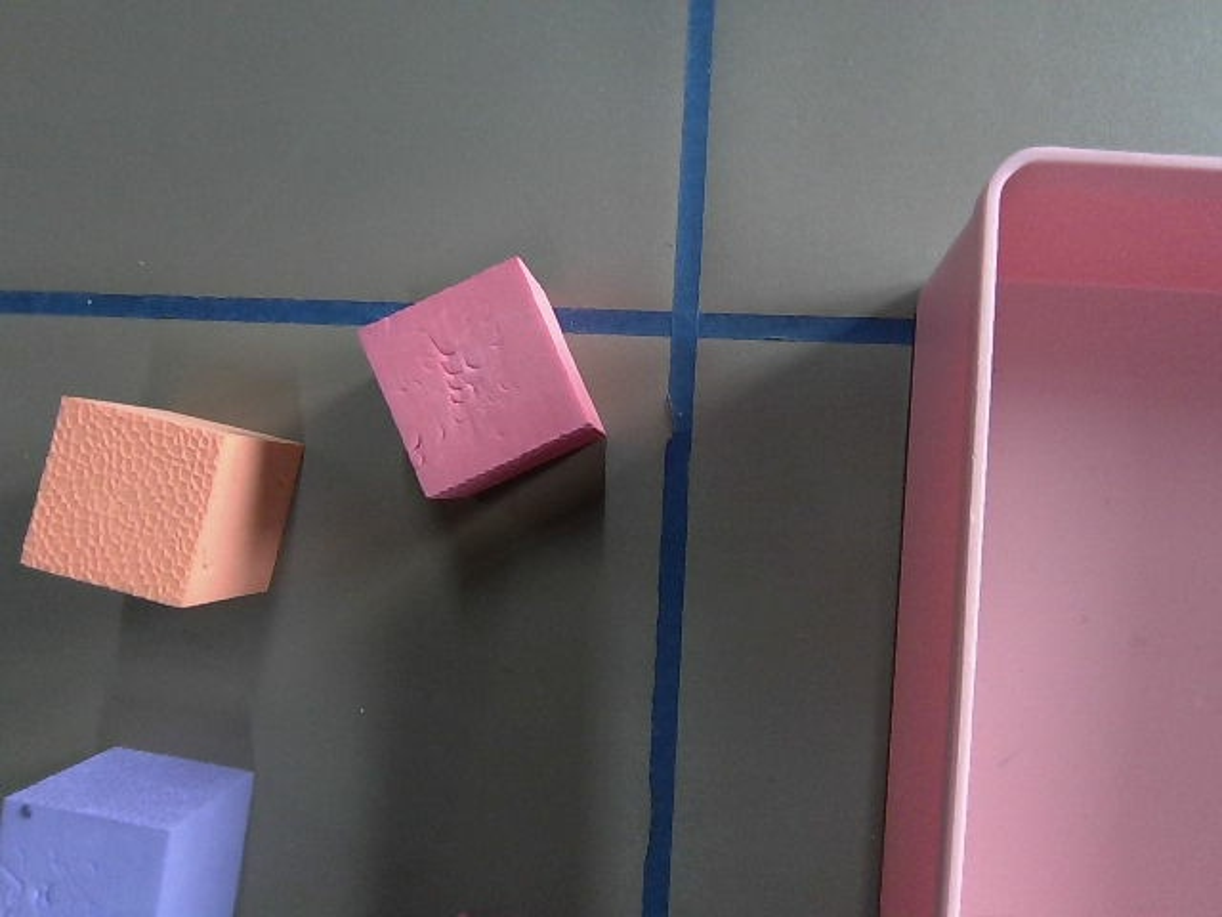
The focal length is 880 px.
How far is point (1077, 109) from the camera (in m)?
0.34
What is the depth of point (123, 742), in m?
0.36
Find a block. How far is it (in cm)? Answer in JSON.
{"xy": [472, 363], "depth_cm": 29.2}
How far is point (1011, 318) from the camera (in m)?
0.33
